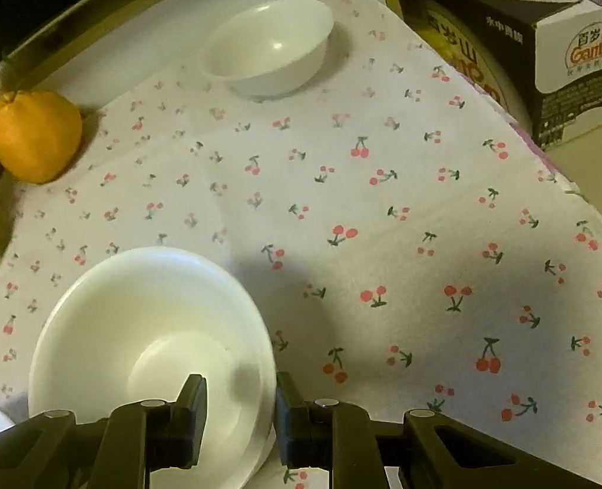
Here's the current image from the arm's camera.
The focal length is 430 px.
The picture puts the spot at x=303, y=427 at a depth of 3.7 inches.
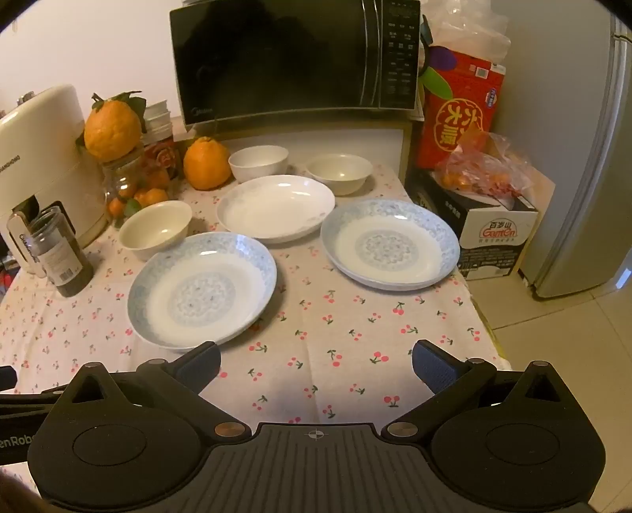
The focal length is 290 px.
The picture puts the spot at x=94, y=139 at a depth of 11.9 inches.
